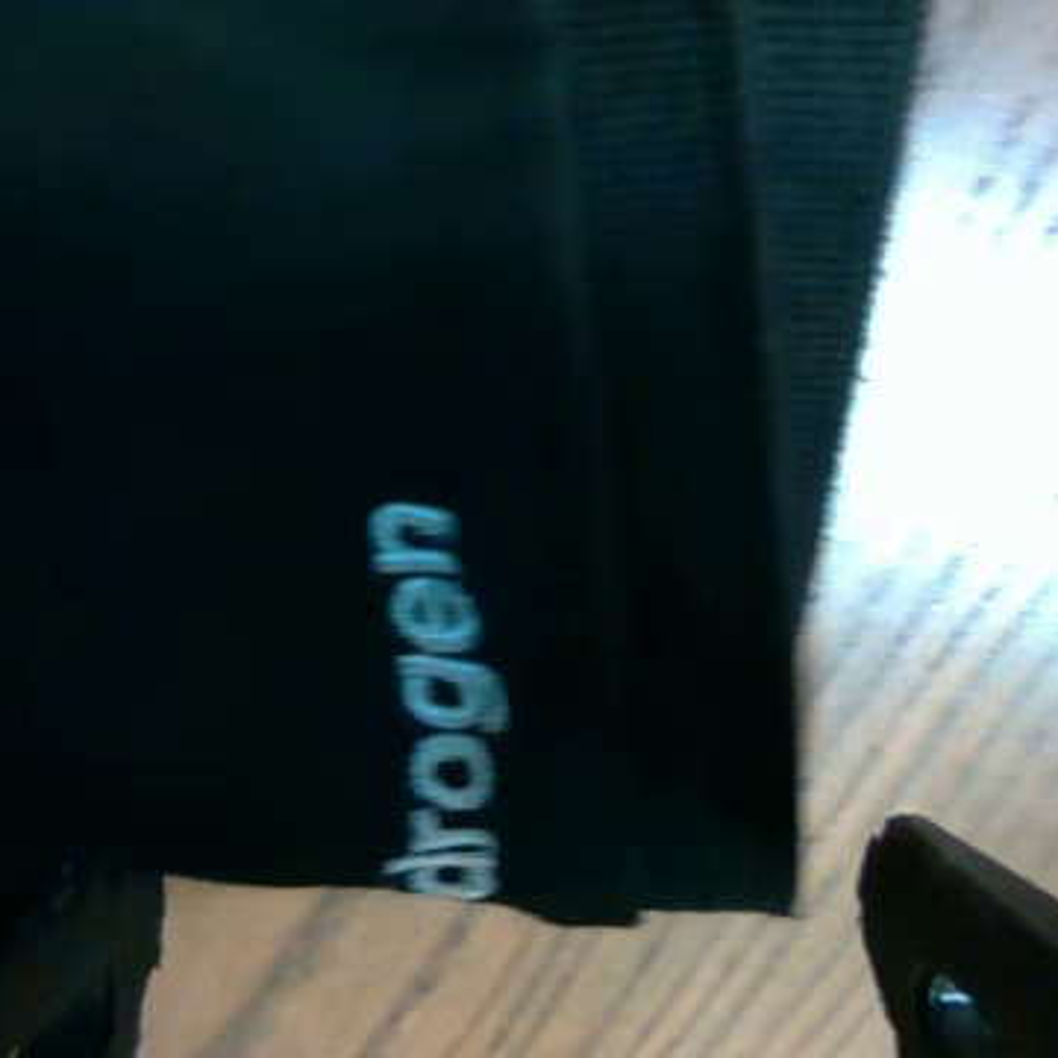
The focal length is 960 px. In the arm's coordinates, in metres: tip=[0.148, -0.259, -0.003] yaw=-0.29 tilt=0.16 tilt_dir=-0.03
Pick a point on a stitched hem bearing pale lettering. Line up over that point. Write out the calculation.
Stitched hem bearing pale lettering: at (424, 692)
Spot straight below the gripper: (505, 868)
Gap right in the image ≈ -0.008 m
Gap up in the image ≈ 0.026 m
Image right, in the arm's axes = (cos(yaw), sin(yaw)) = (cos(-0.29), sin(-0.29)) = (0.958, -0.286)
Image up, in the arm's axes = (-sin(yaw), cos(yaw)) = (0.286, 0.958)
Move = gap right × image right + gap up × image up = -0.008 × (0.958, -0.286) + 0.026 × (0.286, 0.958) = (0.000, 0.027) m
New position = tip + move = (0.148, -0.259) + (0.000, 0.027) = (0.148, -0.232) m
Length of the move = √(0.000² + 0.027²) = 0.027 m
Lined up before moving (within 0.02 m)? 0.027 ≥ 0.02, so no
